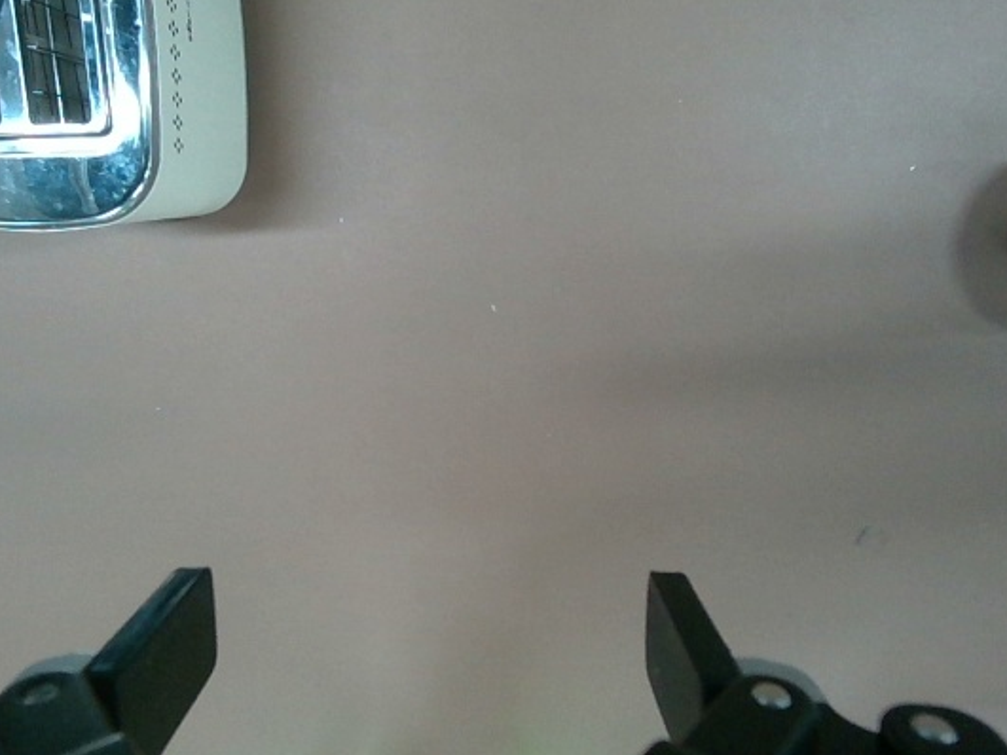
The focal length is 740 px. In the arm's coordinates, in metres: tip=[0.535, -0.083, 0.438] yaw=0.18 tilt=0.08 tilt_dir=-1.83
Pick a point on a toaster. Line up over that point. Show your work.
Toaster: at (55, 18)
Spot straight below the gripper: (483, 326)
Offset right in the image ~ -0.236 m
Offset up in the image ~ 0.205 m
Image right, in the arm's axes = (cos(yaw), sin(yaw)) = (cos(0.18), sin(0.18)) = (0.984, 0.179)
Image up, in the arm's axes = (-sin(yaw), cos(yaw)) = (-0.179, 0.984)
Move = offset right * image right + offset up * image up = -0.236 * (0.984, 0.179) + 0.205 * (-0.179, 0.984) = (-0.269, 0.159) m
Target = tip + move = (0.535, -0.083) + (-0.269, 0.159) = (0.266, 0.076) m
Distance to move = sqrt((-0.269)**2 + 0.159**2) = 0.312 m
Already lined up (within 0.02 m)? 0.312 >= 0.02, so no
